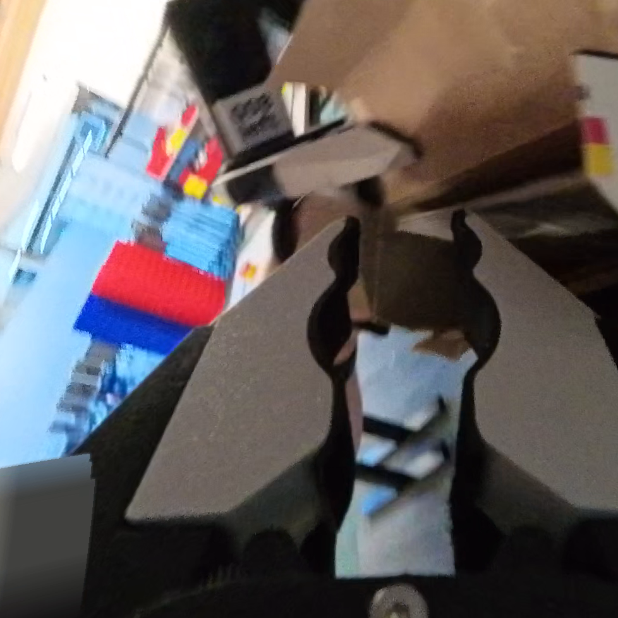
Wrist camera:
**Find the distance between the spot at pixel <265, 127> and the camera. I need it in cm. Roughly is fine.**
About 29 cm.

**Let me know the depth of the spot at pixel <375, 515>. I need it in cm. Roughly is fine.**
About 230 cm.

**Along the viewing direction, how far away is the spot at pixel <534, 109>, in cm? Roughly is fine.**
About 11 cm.

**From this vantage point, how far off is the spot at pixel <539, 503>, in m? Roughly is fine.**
About 0.06 m.

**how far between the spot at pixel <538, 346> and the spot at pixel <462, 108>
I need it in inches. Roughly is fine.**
About 3 in.

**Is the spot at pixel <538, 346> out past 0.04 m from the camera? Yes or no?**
Yes.

